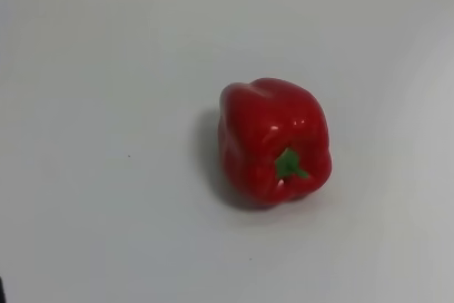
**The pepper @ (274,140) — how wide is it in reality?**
7.2 centimetres.

